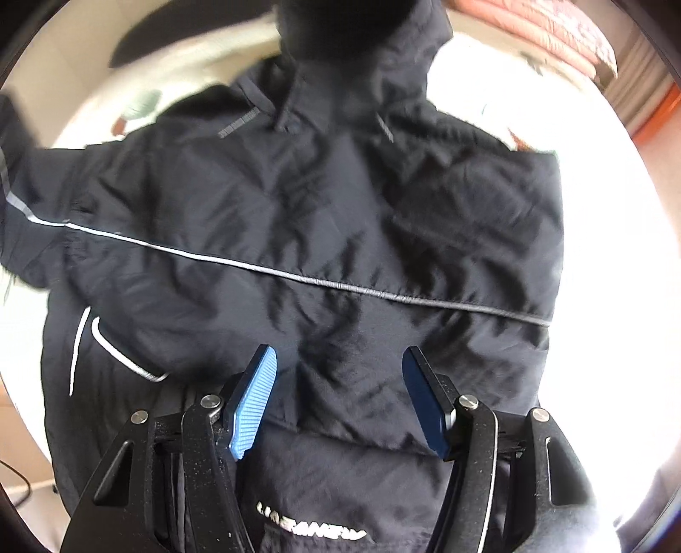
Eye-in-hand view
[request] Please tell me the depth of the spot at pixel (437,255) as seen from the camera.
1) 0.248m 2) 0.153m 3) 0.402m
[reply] 2
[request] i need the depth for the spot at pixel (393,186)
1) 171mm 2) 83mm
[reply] 1
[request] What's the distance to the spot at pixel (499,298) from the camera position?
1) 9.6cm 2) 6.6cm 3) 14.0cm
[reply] 3
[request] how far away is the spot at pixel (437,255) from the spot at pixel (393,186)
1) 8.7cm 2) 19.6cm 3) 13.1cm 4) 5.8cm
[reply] 4
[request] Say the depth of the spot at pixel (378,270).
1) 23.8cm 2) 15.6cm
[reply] 2
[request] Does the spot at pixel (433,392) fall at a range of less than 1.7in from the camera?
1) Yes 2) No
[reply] 2
